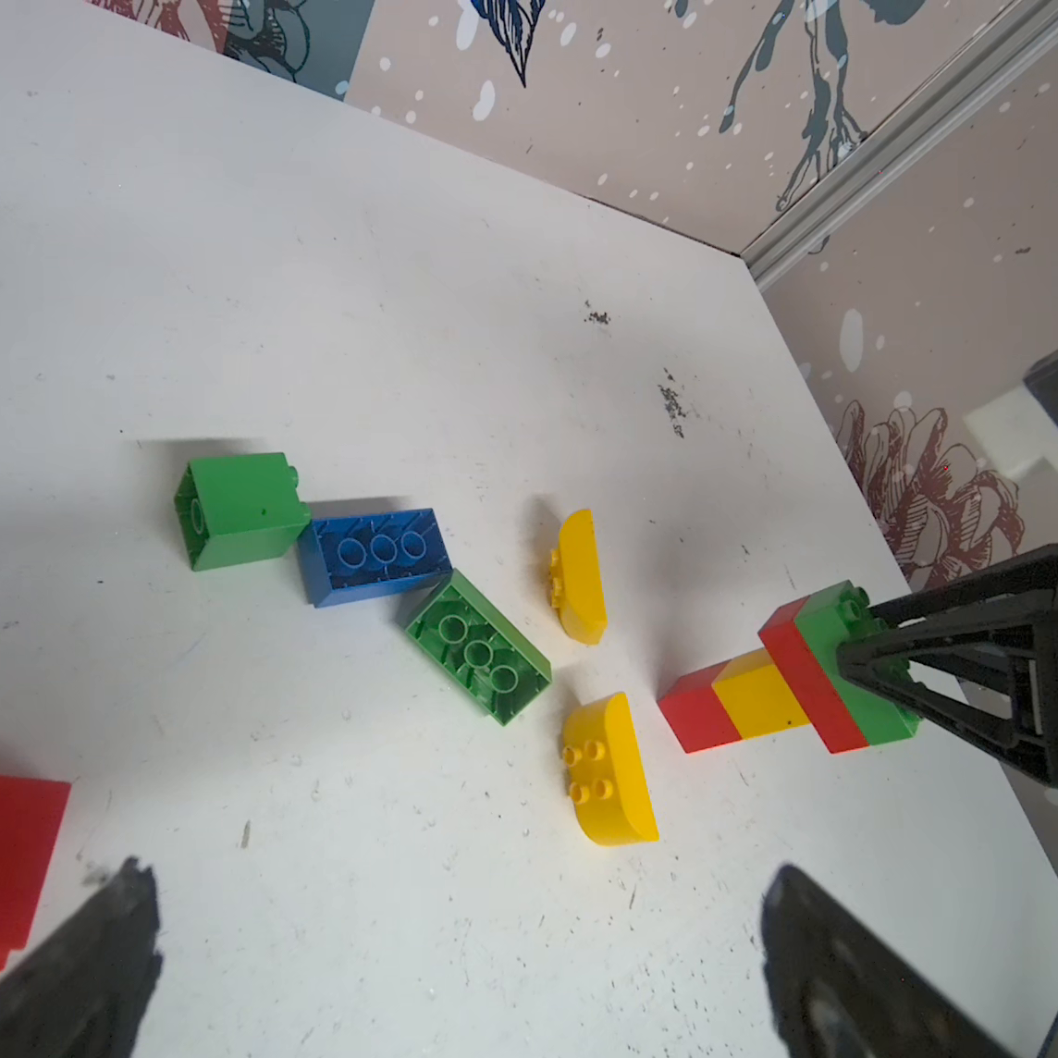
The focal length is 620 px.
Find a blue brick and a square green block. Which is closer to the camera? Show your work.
Blue brick: pixel (363, 557), depth ≈ 27.1 cm
Square green block: pixel (240, 510), depth ≈ 23.7 cm
Depths: 23.7 < 27.1
Closer: square green block
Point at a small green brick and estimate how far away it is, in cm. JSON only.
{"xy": [832, 618], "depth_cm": 28.6}
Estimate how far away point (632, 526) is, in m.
0.42
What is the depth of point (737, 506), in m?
0.51
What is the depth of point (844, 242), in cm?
72.2
